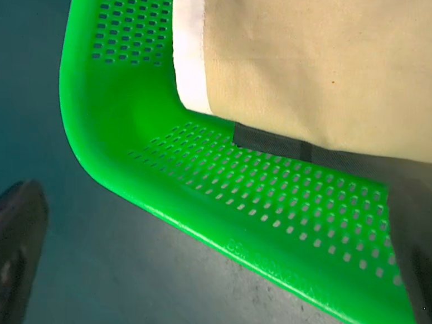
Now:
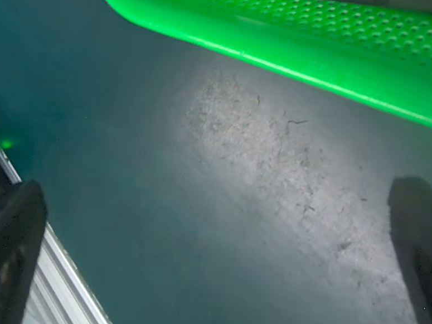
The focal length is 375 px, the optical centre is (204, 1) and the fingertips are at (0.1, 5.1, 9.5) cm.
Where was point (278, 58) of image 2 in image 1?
[207, 232]
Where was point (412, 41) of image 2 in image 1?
[320, 210]
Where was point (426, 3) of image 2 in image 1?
[339, 164]
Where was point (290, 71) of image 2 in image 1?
[215, 245]
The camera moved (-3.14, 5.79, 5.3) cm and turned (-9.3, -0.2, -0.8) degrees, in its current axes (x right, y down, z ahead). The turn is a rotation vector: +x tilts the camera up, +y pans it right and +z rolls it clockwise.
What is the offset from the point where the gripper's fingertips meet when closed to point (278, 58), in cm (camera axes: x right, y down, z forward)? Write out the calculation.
Match in image 1: (207, 232)
Lens distortion: small, but non-square pixels can throw off triangulation
Depth by eye ≈ 16.5 cm
Right of the camera = (x - centre x) * depth / focal length = (278 - 204) * 16.5 / 375 = 3.3 cm
Down from the camera = (y - centre y) * depth / focal length = (58 - 1) * 16.5 / 375 = 2.5 cm
Offset = (right, down, depth) - fingertips = (3.3, 2.5, 16.5) - (0.1, 5.1, 9.5) = (3.2, -2.6, 7.0) cm
Between the fingers? no
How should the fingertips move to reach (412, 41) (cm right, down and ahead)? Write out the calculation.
Match in image 1: (320, 210)
Lens distortion: small
With the camera's turn undone = (320, 210) rotated by (9.3, 0.2, 0.8) degrees = (311, 138)
Parallax in x = 311 - 412 = -101 px
Pixels from centre = 311 - 204 = 107 px
Depth = (focal length * move right - pixels from centre * move ahead) / parallax = (375 * (-3.14) - 107 * 5.3) / (-101) = (-1177.5 - 567.1) / (-101) = -1744.6 / (-101) = 17.3 cm
Right of the camera = (x - centre x) * depth / focal length = (412 - 204) * 17.3 / 375 = 9.6 cm
Down from the camera = (y - centre y) * depth / focal length = (41 - 1) * 17.3 / 375 = 1.8 cm
Offset = (right, down, depth) - fingertips = (9.6, 1.8, 17.3) - (0.1, 5.1, 9.5) = (9.5, -3.3, 7.8) cm
Between the fingers? no
